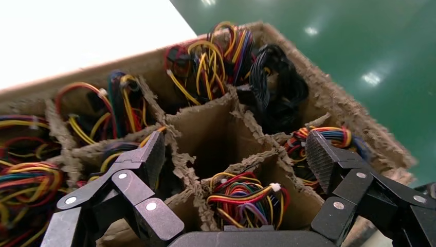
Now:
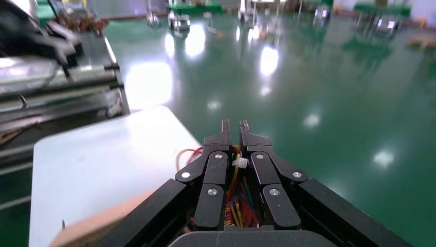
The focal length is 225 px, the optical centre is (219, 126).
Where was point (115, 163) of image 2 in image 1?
[78, 34]
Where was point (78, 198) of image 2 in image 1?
[30, 72]
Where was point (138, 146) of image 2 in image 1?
[107, 16]
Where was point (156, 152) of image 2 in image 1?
[132, 25]
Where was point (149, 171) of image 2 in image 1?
[123, 48]
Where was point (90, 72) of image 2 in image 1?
out of view
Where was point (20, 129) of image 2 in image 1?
out of view
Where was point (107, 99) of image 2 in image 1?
out of view
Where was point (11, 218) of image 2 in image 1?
out of view
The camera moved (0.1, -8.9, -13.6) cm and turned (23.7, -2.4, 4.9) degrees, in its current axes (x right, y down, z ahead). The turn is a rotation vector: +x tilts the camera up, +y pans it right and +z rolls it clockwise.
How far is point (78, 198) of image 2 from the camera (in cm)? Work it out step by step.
Match in image 1: (30, 72)
Lens distortion: small
With the camera's turn undone = (30, 72) rotated by (-23.7, 2.4, -4.9) degrees = (45, 182)
Disparity in x = 45 - 78 = -33 px
Pixels from centre = 45 - 219 = -174 px
Depth = (focal length * move right - pixels from centre * move ahead) / disparity = (225 * 0.1 - (-174) * (-13.6)) / (-33) = (22.5 - 2366.4) / (-33) = -2343.9 / (-33) = 71.0 cm
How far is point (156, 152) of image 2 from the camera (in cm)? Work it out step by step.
Match in image 1: (132, 25)
Lens distortion: small
With the camera's turn undone = (132, 25) rotated by (-23.7, 2.4, -4.9) degrees = (146, 131)
Disparity in y = 131 - 152 = -21 px
Pixels from centre = 131 - 126 = 5 px
Depth = (focal length * move down - pixels from centre * move ahead) / disparity = (225 * (-8.9) - 5 * (-13.6)) / (-21) = (-2002.5 - (-68)) / (-21) = -1934.5 / (-21) = 92.1 cm
